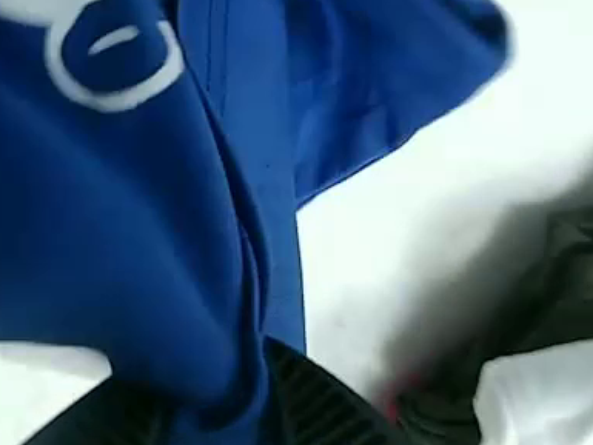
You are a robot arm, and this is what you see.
What's the z-distance of the surface at (439, 337) from the camera? (in cm)
25.1 cm.
Quick sanity check: the surface at (157, 379) more than 25 cm out from the camera? Reply YES or NO.
NO.
Where along the depth axis is the surface at (419, 224), counting from the camera? (in cm)
23.7 cm.
Could you estimate how much farther the surface at (469, 405) is from the camera than the surface at (527, 433)? (in cm)
3.2 cm.
I'd like to know which is nearer the camera: the surface at (350, 434) or the surface at (388, 240).
The surface at (350, 434).
Can you measure the surface at (439, 337) to the surface at (350, 434)? (in cm)
15.0 cm.
